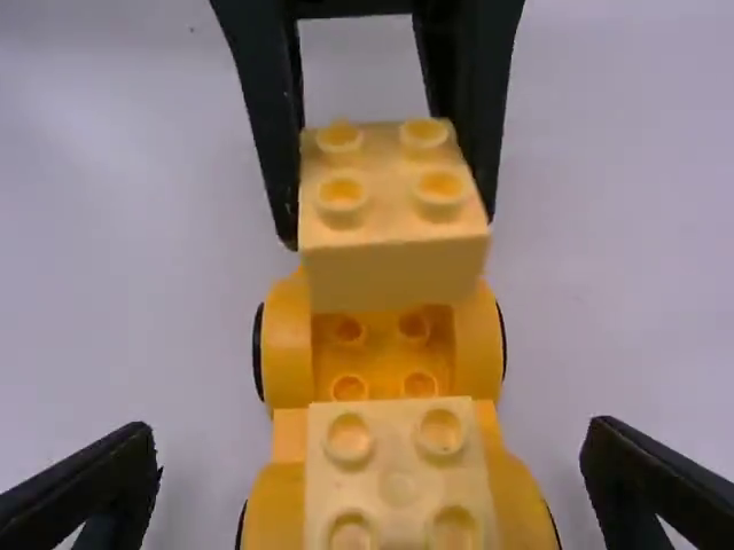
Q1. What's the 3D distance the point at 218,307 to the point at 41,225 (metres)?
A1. 0.082

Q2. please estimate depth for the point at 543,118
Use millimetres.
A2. 208

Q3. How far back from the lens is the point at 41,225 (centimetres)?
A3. 16.7

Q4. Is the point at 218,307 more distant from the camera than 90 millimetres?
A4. Yes

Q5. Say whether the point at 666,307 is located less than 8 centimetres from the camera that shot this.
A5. No

